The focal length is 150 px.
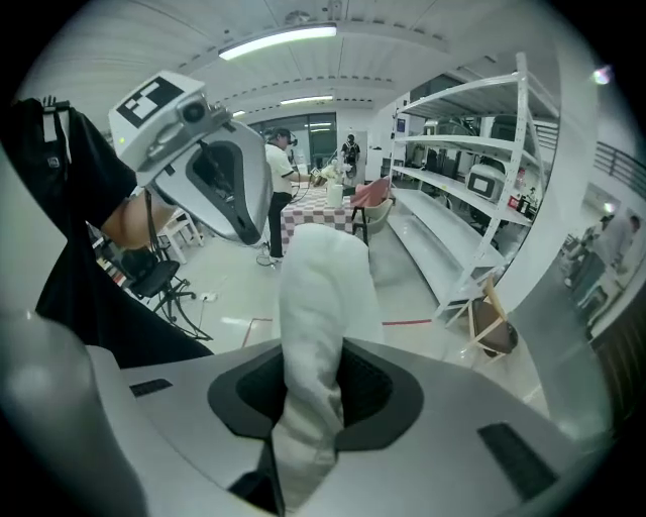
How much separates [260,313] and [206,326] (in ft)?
1.97

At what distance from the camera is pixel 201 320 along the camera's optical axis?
4.303ft

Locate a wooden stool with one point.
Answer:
[490, 324]

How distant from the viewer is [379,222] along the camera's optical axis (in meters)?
1.34

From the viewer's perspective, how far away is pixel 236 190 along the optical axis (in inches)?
3.47

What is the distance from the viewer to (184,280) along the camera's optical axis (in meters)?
1.67

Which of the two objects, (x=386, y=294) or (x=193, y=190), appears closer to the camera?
(x=193, y=190)

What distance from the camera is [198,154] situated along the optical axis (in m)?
0.09

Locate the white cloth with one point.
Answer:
(313,332)

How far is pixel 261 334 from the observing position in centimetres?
123.2

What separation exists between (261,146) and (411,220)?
291.3 centimetres

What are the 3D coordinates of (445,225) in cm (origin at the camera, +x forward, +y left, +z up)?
(132.1, -134.5, 38.1)

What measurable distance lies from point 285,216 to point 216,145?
1228 mm

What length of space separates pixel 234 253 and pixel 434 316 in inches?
104.68

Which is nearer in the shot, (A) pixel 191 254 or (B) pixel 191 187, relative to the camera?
(B) pixel 191 187

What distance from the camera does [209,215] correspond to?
8.8cm

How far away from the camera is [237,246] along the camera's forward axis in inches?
90.36

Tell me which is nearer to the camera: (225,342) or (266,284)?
(225,342)

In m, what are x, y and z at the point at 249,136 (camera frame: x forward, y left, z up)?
(0.087, 0.050, 0.091)
